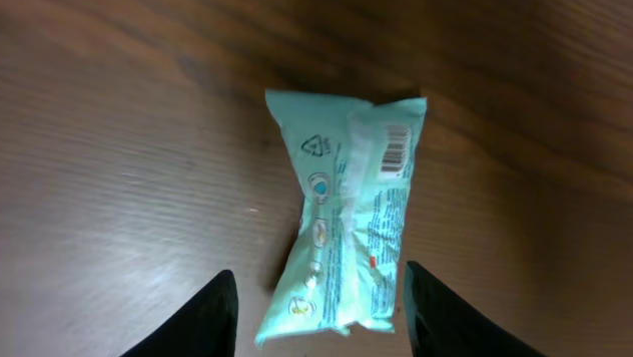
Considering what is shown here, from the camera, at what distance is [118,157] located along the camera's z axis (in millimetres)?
152

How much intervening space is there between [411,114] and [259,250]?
107 mm

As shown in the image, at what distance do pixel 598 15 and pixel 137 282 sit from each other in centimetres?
30.9

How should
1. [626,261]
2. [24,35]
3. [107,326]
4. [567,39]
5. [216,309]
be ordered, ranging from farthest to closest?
1. [626,261]
2. [567,39]
3. [107,326]
4. [24,35]
5. [216,309]

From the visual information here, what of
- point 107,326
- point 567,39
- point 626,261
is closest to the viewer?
point 107,326

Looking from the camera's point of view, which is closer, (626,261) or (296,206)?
(296,206)

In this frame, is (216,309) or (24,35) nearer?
(216,309)

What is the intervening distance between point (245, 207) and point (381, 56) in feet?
0.352

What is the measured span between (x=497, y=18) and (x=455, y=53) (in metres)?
0.033

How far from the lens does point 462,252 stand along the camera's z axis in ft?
0.686

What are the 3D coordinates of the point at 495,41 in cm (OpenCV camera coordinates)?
(10.4, -7.9, 18.8)

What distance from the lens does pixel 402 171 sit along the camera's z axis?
0.151 metres

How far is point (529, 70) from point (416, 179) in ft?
0.317

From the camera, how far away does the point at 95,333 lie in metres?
0.164

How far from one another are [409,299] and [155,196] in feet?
0.419

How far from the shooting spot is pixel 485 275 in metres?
0.217

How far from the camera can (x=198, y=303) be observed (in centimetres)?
7.2

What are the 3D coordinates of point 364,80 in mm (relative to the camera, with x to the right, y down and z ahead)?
(25, -52, 173)

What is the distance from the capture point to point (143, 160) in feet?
0.506

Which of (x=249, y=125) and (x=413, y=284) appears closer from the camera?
(x=413, y=284)

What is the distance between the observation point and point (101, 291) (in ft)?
0.528

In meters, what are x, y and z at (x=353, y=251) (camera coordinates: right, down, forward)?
(0.016, 0.033, 0.147)

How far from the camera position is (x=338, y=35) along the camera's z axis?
0.543 ft
